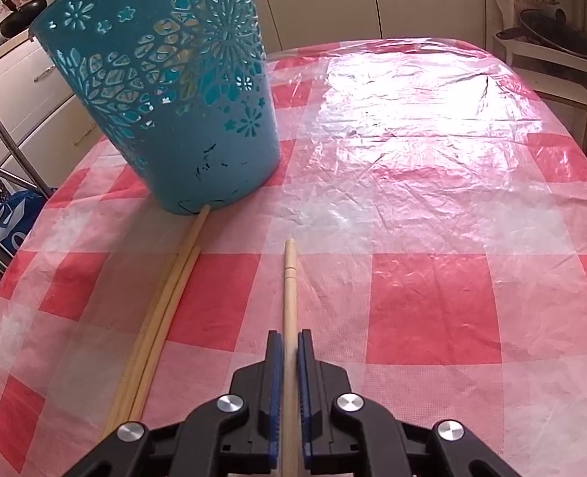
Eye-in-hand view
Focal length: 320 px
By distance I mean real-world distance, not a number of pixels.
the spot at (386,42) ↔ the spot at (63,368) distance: 0.44 m.
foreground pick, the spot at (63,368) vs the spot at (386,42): The spot at (63,368).
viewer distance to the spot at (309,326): 0.13 m.
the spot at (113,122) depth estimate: 0.14 m.
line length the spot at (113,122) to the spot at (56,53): 0.05 m.
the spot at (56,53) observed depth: 0.11 m.
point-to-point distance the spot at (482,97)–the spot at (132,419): 0.33 m.
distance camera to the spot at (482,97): 0.22 m.
